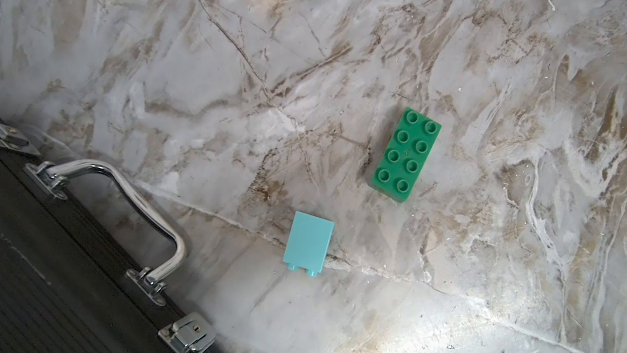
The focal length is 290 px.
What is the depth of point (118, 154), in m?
0.25
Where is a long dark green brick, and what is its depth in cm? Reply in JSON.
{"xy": [406, 154], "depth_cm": 23.0}
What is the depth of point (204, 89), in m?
0.25
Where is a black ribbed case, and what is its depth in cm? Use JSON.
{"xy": [22, 300], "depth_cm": 17.5}
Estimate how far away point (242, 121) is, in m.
0.25
